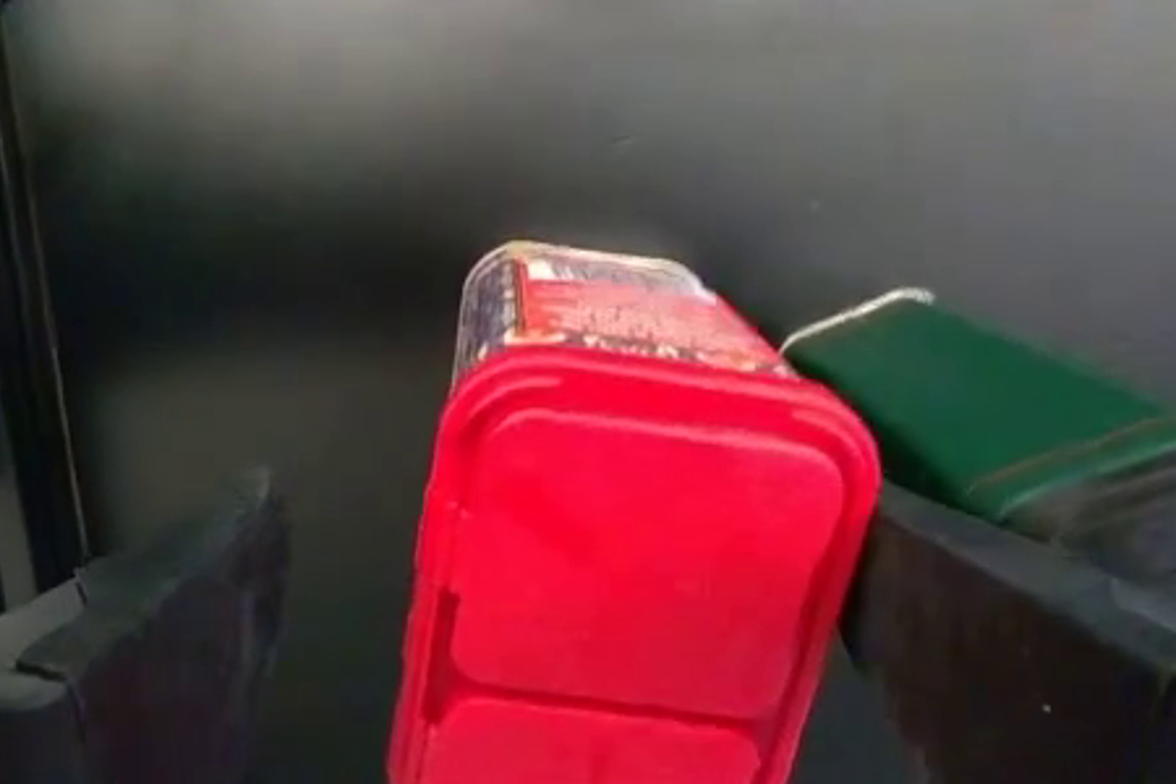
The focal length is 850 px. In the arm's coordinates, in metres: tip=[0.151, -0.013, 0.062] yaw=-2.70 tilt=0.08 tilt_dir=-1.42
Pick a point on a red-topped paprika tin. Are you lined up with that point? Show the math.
Red-topped paprika tin: pixel (631, 573)
Going straight down, the gripper lands at: (550, 514)
Gap right in the picture ≈ 0.006 m
Gap up in the picture ≈ 0.004 m
Picture right, in the arm's axes = (cos(yaw), sin(yaw)) = (cos(-2.70), sin(-2.70)) = (-0.904, -0.427)
Picture up, in the arm's axes = (-sin(yaw), cos(yaw)) = (0.427, -0.904)
Move = gap right × picture right + gap up × picture up = 0.006 × (-0.904, -0.427) + 0.004 × (0.427, -0.904) = (-0.004, -0.006) m
New position = tip + move = (0.151, -0.013) + (-0.004, -0.006) = (0.147, -0.019) m
Distance to move = √((-0.004)² + (-0.006)²) = 0.007 m
Lined up (within 0.02 m)? 0.007 < 0.02, so yes
